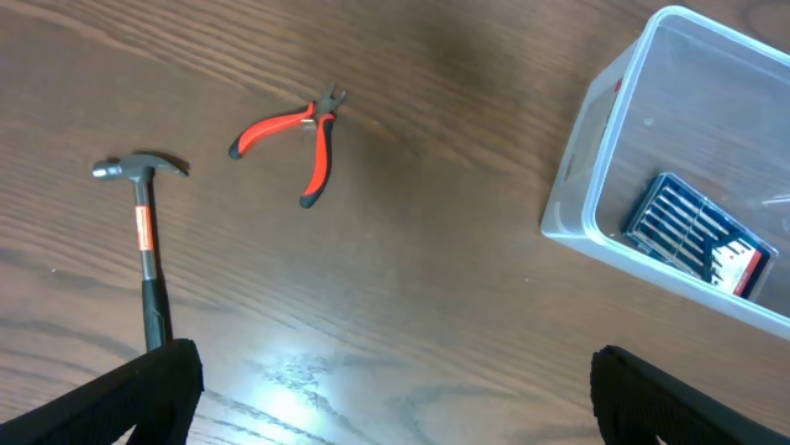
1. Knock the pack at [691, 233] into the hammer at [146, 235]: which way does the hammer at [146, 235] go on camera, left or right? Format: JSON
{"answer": "left"}
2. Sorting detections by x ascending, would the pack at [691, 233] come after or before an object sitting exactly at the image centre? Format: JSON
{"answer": "after"}
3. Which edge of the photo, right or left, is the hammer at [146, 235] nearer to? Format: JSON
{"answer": "left"}
